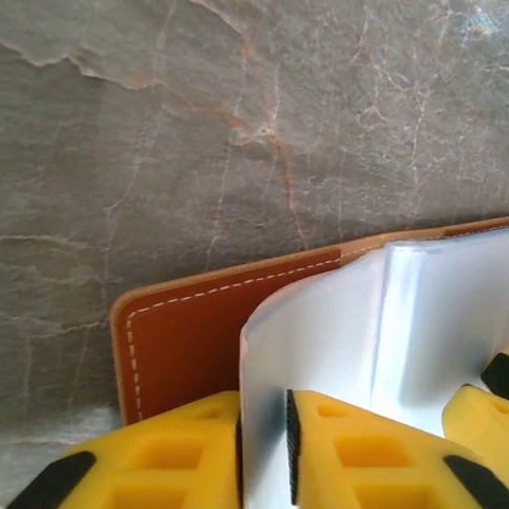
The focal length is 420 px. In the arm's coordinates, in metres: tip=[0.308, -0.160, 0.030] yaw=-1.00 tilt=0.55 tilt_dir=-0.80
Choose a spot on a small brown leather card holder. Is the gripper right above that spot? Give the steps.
Small brown leather card holder: at (185, 330)
Spot straight below the gripper: (266, 407)
Offset right in the picture ≈ -0.014 m
Offset up in the picture ≈ 0.019 m
Picture right, in the arm's axes = (cos(yaw), sin(yaw)) = (cos(-1.00), sin(-1.00)) = (0.540, -0.841)
Picture up, in the arm's axes = (-sin(yaw), cos(yaw)) = (0.841, 0.540)
Move = offset right × picture right + offset up × picture up = -0.014 × (0.540, -0.841) + 0.019 × (0.841, 0.540) = (0.008, 0.022) m
Goal = tip + move = (0.308, -0.160) + (0.008, 0.022) = (0.316, -0.138) m
Distance to move = √(0.008² + 0.022²) = 0.023 m
Lined up (within 0.02 m)? 0.023 ≥ 0.02, so no
